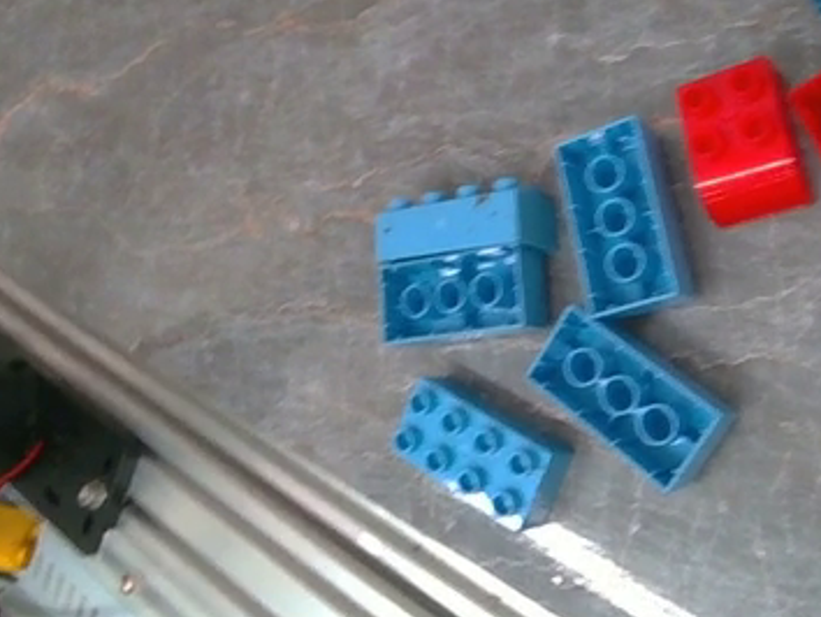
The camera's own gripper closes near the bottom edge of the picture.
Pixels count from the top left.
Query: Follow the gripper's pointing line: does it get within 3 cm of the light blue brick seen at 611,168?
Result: nope
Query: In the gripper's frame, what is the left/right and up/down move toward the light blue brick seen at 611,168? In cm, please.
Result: 5.7 right / 3.4 down
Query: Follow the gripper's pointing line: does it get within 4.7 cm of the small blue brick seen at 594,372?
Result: nope
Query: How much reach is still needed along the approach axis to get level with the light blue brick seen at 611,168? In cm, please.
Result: 23.3
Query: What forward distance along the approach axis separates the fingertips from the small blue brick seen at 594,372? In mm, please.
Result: 200
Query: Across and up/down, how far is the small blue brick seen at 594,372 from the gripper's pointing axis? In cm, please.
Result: 5.1 right / 9.7 down
